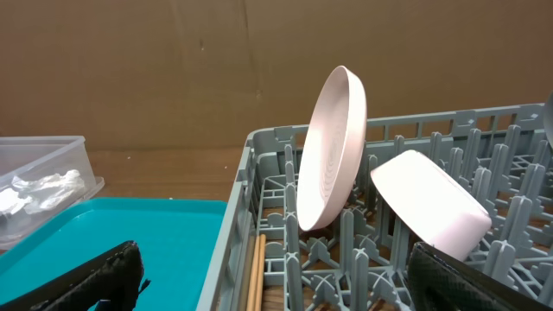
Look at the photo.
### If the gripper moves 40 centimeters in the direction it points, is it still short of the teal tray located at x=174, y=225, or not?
No

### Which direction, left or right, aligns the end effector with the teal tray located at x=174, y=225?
Left

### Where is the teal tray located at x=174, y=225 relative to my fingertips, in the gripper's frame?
15.0 centimeters left, 19.9 centimeters down, 26.1 centimeters forward

